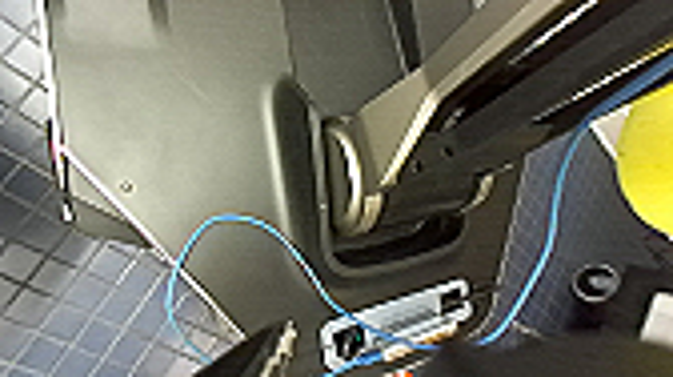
quick q: the sponge near x=646, y=162 under 100 millimetres from the cam?
A) Yes B) No
B
I need to know which of pixel x=242, y=238 and pixel x=526, y=214 is farther from the camera.
A) pixel x=526, y=214 B) pixel x=242, y=238
A
Range to pixel x=82, y=30?
A) 541 millimetres B) 319 millimetres C) 1560 millimetres D) 919 millimetres
B
From this vantage point, how far off is pixel x=274, y=114?
A) 2891 millimetres B) 380 millimetres C) 748 millimetres D) 1470 millimetres
B
Report the point-to-point distance between pixel x=82, y=30 and pixel x=342, y=306.
A) 370 millimetres B) 188 millimetres
A
How much distance separates the camera from pixel x=58, y=134?
A) 2201 millimetres B) 583 millimetres C) 1133 millimetres D) 300 millimetres
D
distance from pixel x=266, y=78 to the sponge near x=646, y=162?
A) 354 millimetres B) 690 millimetres C) 182 millimetres
A
Estimate how far pixel x=274, y=114 lies from pixel x=526, y=214 in the physical scene.
A) 1357 millimetres B) 1926 millimetres C) 956 millimetres D) 2733 millimetres
C
